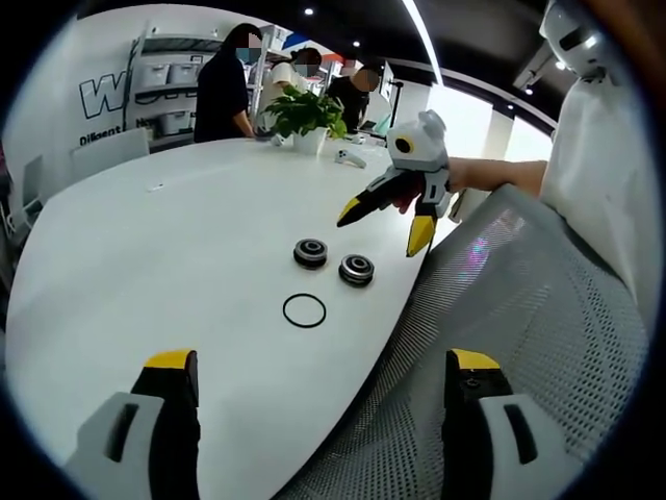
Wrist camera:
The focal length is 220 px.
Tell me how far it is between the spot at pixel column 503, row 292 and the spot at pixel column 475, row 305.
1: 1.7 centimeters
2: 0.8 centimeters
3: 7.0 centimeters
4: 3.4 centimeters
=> 4
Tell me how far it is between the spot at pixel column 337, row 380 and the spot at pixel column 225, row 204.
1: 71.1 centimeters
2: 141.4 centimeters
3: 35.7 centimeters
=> 3
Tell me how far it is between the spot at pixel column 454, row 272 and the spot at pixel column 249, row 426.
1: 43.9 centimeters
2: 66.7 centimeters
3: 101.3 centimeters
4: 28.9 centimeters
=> 4
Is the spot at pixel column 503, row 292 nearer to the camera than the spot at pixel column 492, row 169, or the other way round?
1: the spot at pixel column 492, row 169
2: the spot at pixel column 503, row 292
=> 2
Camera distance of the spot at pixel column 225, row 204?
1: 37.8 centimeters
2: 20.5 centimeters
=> 1
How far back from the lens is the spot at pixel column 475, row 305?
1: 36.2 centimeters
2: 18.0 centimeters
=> 2
